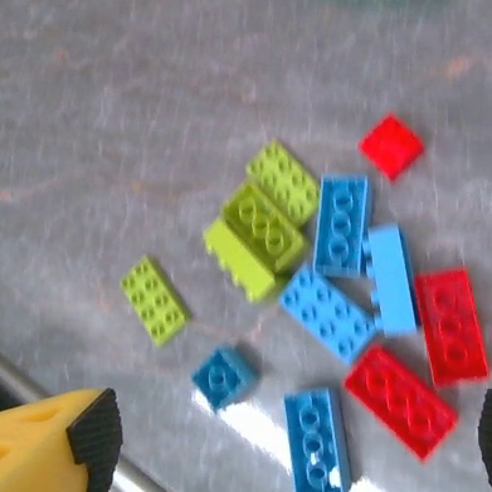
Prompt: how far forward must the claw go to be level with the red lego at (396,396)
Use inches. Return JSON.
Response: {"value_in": 5.9}

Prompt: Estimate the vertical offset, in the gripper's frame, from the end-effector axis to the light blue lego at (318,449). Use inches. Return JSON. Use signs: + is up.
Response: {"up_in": -7.4}

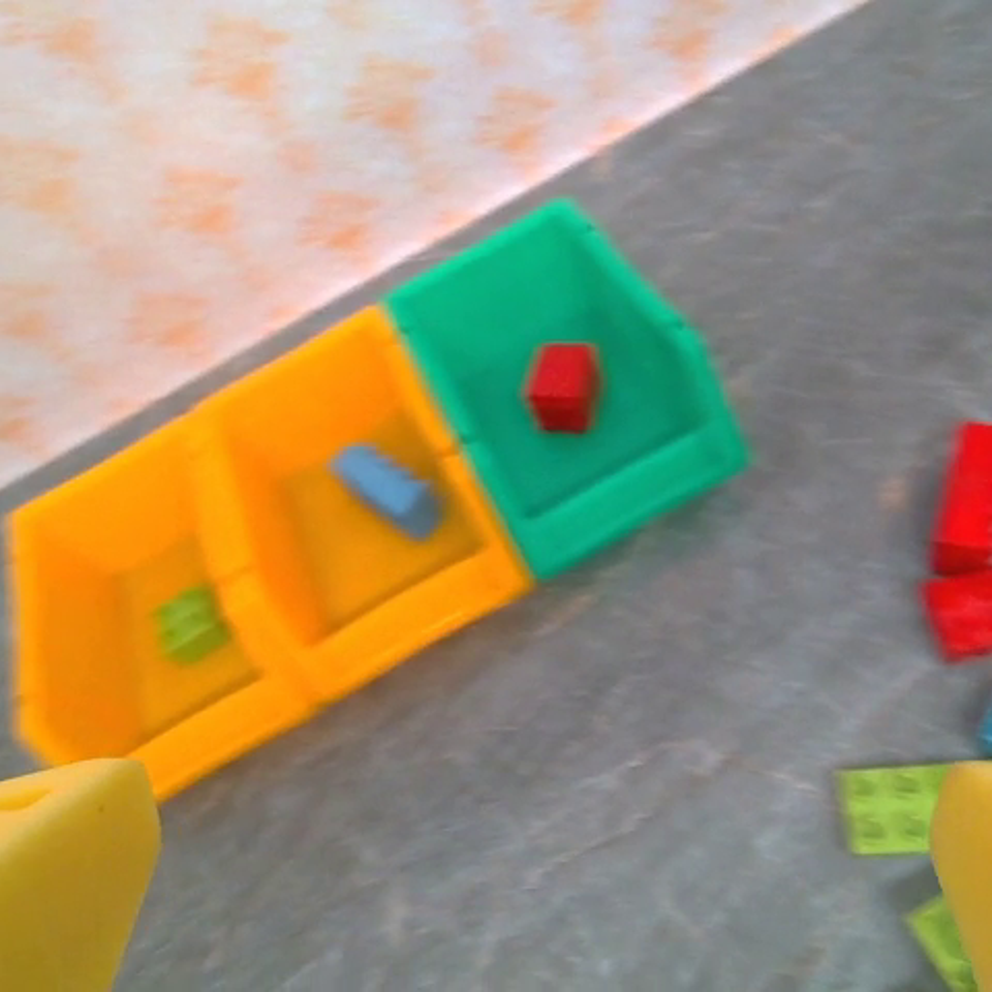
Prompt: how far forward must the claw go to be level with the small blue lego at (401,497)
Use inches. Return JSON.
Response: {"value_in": 12.7}

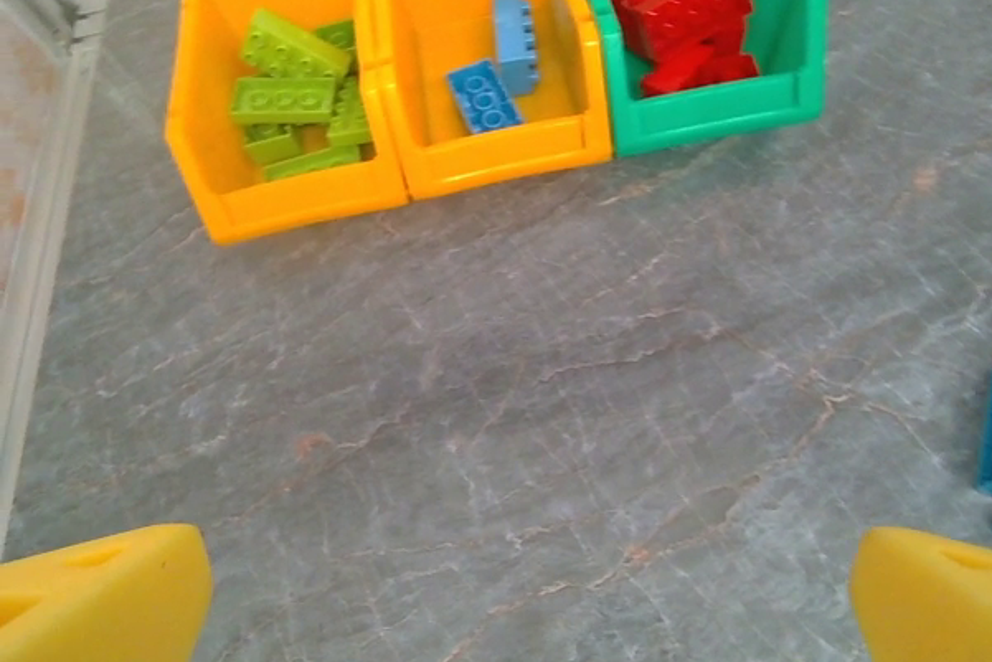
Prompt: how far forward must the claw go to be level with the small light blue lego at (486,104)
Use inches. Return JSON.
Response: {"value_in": 14.0}

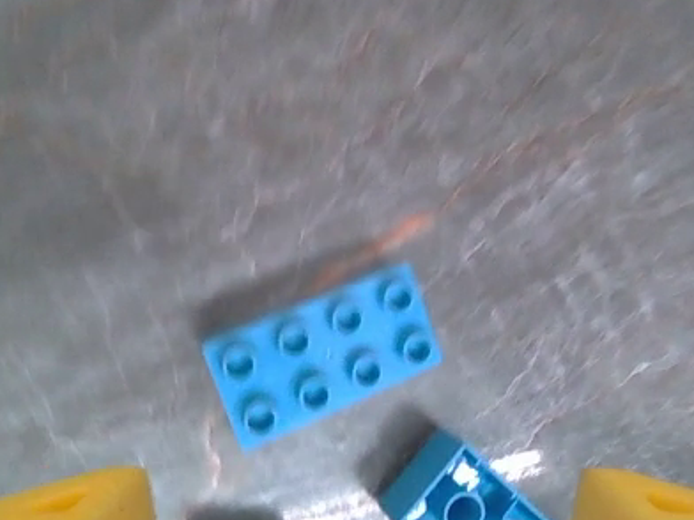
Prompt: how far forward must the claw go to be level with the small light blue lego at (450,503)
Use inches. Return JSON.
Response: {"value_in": 3.2}

